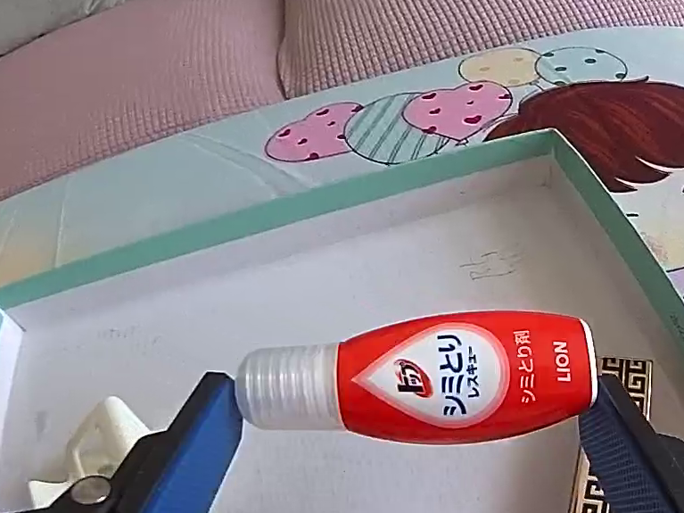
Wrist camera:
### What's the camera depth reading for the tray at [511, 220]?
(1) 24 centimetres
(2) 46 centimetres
1

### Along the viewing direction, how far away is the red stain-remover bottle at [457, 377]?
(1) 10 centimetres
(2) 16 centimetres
1

